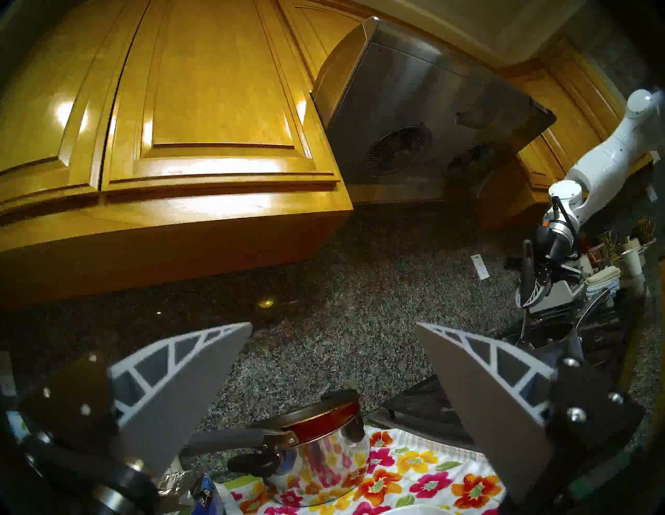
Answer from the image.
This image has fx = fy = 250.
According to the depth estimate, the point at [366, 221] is 0.884 metres from the camera.
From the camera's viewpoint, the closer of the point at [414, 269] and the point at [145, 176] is the point at [145, 176].
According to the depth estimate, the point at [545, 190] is 1.025 metres from the camera.
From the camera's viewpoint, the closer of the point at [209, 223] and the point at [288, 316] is the point at [209, 223].
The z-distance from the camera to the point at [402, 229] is 0.941 metres.
